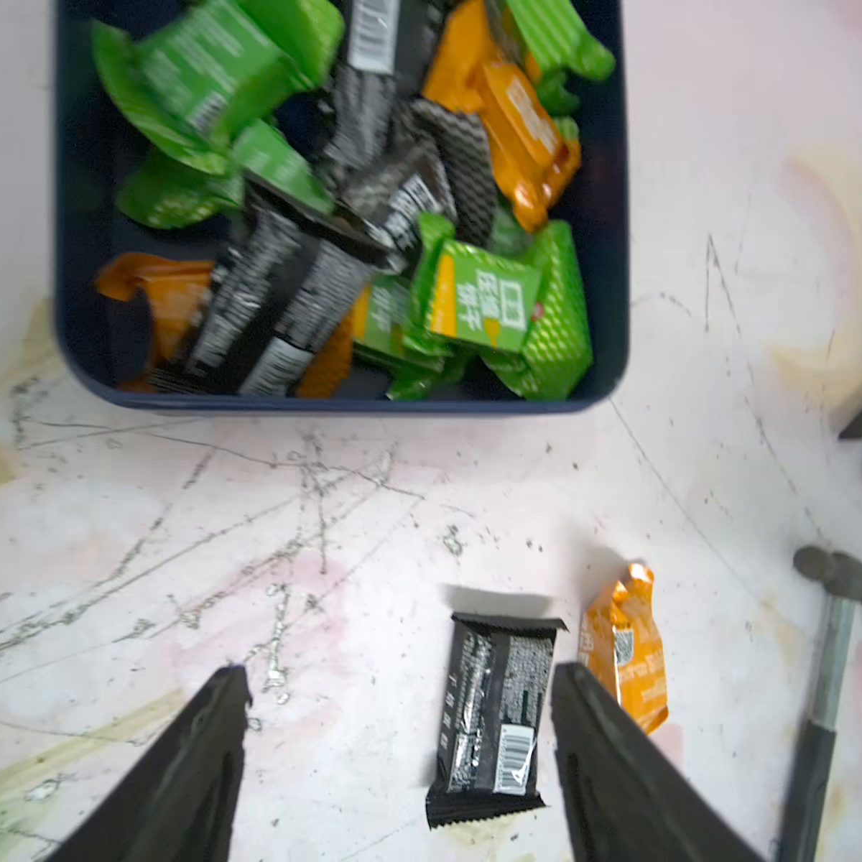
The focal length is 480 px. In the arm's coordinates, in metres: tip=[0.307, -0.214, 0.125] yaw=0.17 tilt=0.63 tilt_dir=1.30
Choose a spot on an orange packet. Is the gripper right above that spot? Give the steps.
Orange packet: pixel (618, 638)
Going straight down, the gripper lands at: (322, 575)
Offset right in the picture ≈ 0.120 m
Offset up in the picture ≈ -0.026 m
Picture right, in the arm's axes = (cos(yaw), sin(yaw)) = (cos(0.17), sin(0.17)) = (0.986, 0.169)
Picture up, in the arm's axes = (-sin(yaw), cos(yaw)) = (-0.169, 0.986)
Move = offset right × picture right + offset up × picture up = 0.120 × (0.986, 0.169) + (-0.026) × (-0.169, 0.986) = (0.123, -0.005) m
Goal = tip + move = (0.307, -0.214) + (0.123, -0.005) = (0.430, -0.219) m
Distance to move = √(0.123² + (-0.005)²) = 0.123 m
Lined up (within 0.02 m)? 0.123 ≥ 0.02, so no
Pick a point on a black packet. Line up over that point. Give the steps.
Black packet: pixel (503, 648)
Going straight down, the gripper lands at: (322, 575)
Offset right in the picture ≈ 0.076 m
Offset up in the picture ≈ -0.030 m
Picture right, in the arm's axes = (cos(yaw), sin(yaw)) = (cos(0.17), sin(0.17)) = (0.986, 0.169)
Picture up, in the arm's axes = (-sin(yaw), cos(yaw)) = (-0.169, 0.986)
Move = offset right × picture right + offset up × picture up = 0.076 × (0.986, 0.169) + (-0.030) × (-0.169, 0.986) = (0.080, -0.017) m
Goal = tip + move = (0.307, -0.214) + (0.080, -0.017) = (0.387, -0.231) m
Distance to move = √(0.080² + (-0.017)²) = 0.082 m
Lined up before moving (within 0.02 m)? 0.082 ≥ 0.02, so no
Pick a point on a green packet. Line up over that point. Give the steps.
Green packet: pixel (192, 82)
Going straight down, the gripper lands at: (322, 575)
Offset right in the picture ≈ -0.052 m
Offset up in the picture ≈ 0.165 m
Picture right, in the arm's axes = (cos(yaw), sin(yaw)) = (cos(0.17), sin(0.17)) = (0.986, 0.169)
Picture up, in the arm's axes = (-sin(yaw), cos(yaw)) = (-0.169, 0.986)
Move = offset right × picture right + offset up × picture up = -0.052 × (0.986, 0.169) + 0.165 × (-0.169, 0.986) = (-0.079, 0.154) m
Goal = tip + move = (0.307, -0.214) + (-0.079, 0.154) = (0.228, -0.060) m
Distance to move = √((-0.079)² + 0.154²) = 0.173 m
Lined up before moving (within 0.02 m)? 0.173 ≥ 0.02, so no
